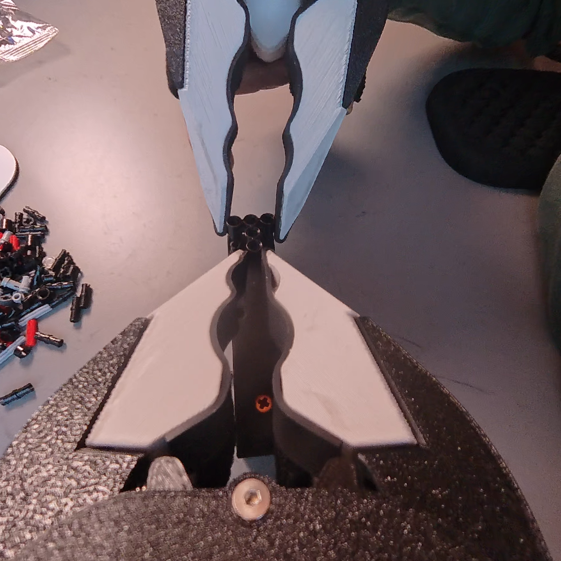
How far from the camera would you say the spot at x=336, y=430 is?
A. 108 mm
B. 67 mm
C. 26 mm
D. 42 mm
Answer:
B
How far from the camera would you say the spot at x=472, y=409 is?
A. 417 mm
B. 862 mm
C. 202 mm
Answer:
C
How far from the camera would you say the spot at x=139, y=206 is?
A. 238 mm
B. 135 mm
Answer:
A
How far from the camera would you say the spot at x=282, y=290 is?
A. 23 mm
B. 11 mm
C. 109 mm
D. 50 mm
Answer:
C
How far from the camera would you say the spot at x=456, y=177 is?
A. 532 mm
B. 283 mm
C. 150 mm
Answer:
B
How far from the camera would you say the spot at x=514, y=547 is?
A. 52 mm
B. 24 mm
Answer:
A
